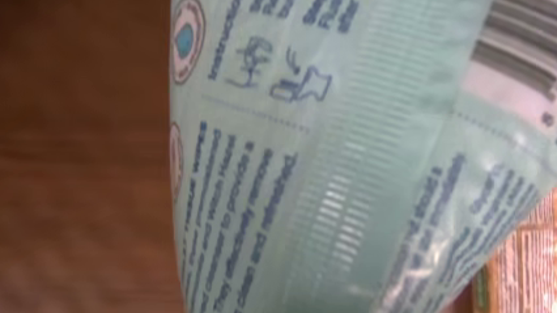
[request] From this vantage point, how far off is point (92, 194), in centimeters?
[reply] roughly 30.3 cm
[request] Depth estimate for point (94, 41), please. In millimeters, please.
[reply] roughly 308 mm
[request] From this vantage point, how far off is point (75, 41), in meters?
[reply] roughly 0.308 m
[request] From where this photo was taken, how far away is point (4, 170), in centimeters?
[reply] roughly 30.5 cm
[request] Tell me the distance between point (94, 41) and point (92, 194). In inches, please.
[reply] roughly 4.3 in
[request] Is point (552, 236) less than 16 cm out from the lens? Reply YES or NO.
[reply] NO
